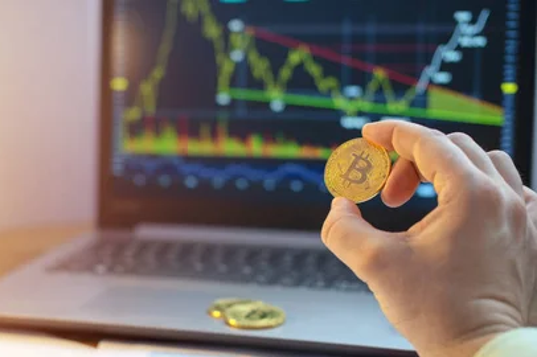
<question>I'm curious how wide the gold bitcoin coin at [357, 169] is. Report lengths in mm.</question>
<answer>38 millimeters</answer>
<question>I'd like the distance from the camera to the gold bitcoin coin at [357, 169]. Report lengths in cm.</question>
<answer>81.0 centimeters</answer>
